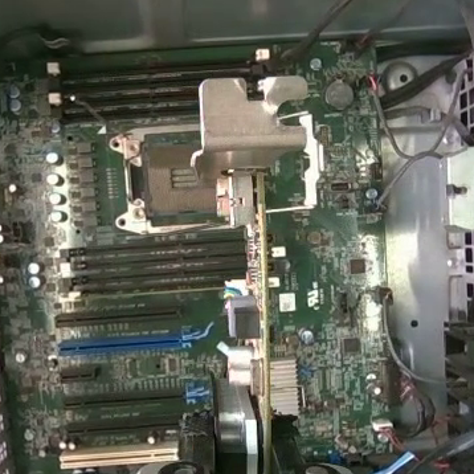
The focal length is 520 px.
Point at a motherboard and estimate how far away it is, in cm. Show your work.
Position in the image: (114, 269)
Edge pixels: (154, 54), (178, 426)
Size in pixels = √((178 - 154)² + (426 - 54)²) = 373 px
Actual size ≈ 26.9 cm
Depth = focal length · actual size / size in pixels = 520 · 26.9 / 373 = 37.5 cm
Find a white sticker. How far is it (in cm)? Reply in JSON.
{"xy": [287, 298], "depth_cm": 38.2}
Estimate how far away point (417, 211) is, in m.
0.395
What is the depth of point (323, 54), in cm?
37.0
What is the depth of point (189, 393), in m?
0.378
